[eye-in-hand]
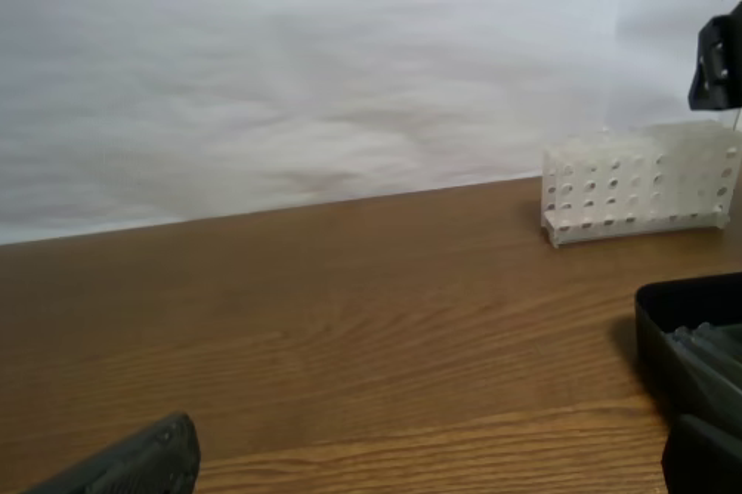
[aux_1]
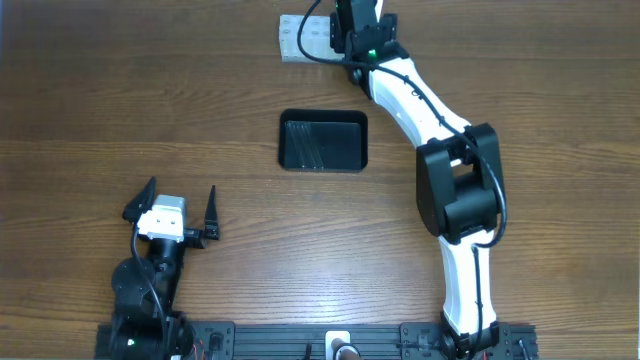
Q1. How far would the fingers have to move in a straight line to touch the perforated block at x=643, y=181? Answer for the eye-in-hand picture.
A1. 425 mm, roughly.

